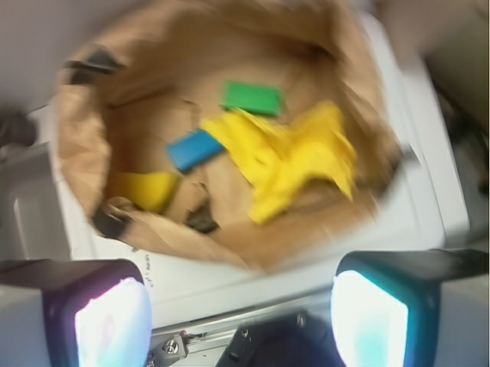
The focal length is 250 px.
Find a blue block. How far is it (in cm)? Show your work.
Pixel: (197, 147)
Endpoints: (172, 160), (214, 138)
Apparent size = sqrt((214 - 172)**2 + (160 - 138)**2) = 47 px
True size ~ 5.1 cm
Distance from the camera = focal length * true size / apparent size = 250 * 5.1 / 47 = 27.1 cm
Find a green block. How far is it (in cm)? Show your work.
Pixel: (261, 99)
Endpoints: (224, 95), (281, 102)
Apparent size = sqrt((281 - 224)**2 + (102 - 95)**2) = 57 px
True size ~ 6.3 cm
Distance from the camera = focal length * true size / apparent size = 250 * 6.3 / 57 = 27.6 cm
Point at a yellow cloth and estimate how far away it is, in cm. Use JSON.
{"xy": [278, 157], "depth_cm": 26.5}
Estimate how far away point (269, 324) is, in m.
0.26
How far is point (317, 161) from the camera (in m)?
0.24
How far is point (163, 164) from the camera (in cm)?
28.4
